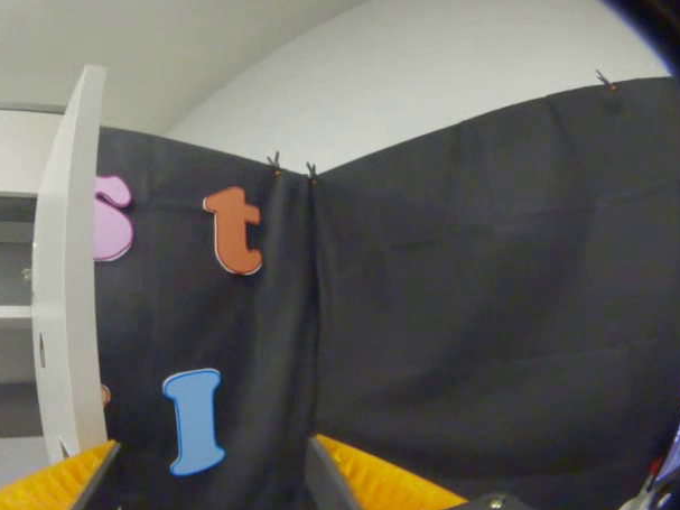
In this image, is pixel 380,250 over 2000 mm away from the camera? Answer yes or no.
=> no
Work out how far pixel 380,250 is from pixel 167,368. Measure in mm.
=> 652
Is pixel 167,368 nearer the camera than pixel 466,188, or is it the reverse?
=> pixel 167,368
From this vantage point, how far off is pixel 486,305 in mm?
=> 808
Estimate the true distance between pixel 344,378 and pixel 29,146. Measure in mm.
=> 909
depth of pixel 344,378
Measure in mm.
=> 911
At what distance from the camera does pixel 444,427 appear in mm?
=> 745
